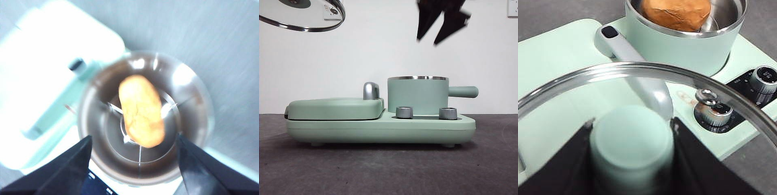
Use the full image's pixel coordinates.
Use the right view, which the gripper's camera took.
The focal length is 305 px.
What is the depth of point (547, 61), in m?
0.384
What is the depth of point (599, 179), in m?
0.102
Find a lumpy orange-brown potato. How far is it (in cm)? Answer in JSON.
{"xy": [675, 9], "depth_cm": 38.8}
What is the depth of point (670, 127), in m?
0.111
